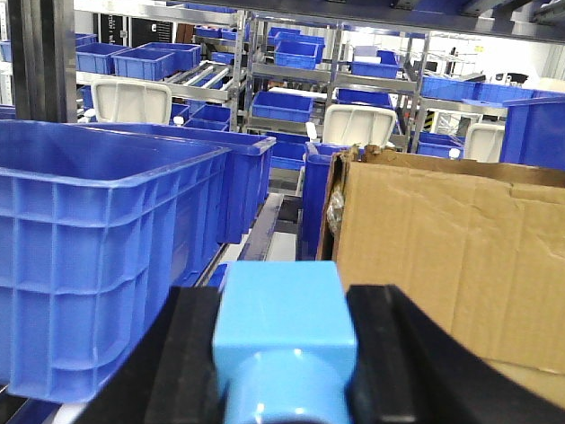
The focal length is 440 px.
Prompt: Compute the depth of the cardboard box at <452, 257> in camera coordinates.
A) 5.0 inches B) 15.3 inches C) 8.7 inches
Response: B

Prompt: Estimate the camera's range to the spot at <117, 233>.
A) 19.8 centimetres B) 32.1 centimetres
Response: B

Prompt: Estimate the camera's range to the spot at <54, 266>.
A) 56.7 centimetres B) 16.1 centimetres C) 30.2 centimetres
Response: C

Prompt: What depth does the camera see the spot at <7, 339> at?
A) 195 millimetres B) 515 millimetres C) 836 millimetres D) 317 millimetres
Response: D

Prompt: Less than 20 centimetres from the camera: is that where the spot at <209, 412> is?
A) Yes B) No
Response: A

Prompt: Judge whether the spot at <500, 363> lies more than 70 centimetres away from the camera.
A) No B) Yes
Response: A

